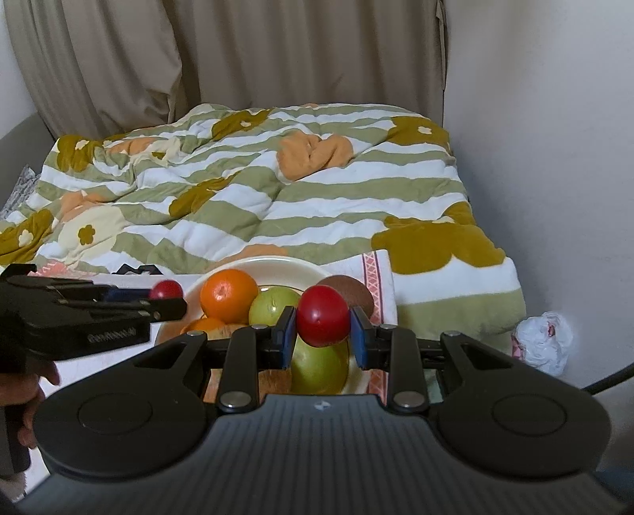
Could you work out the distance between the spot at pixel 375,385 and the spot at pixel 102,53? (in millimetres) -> 1573 mm.
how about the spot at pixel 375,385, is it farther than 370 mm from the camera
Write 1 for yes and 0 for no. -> 0
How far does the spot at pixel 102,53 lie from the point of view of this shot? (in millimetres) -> 853 mm.
